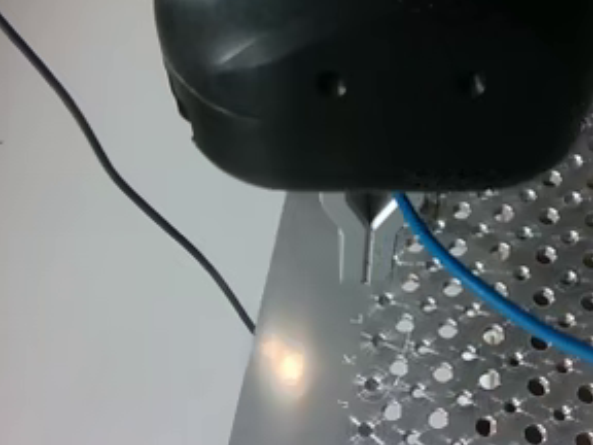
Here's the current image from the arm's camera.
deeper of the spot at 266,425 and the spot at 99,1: The spot at 99,1
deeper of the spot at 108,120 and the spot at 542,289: The spot at 108,120
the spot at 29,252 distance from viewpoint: 1213 millimeters
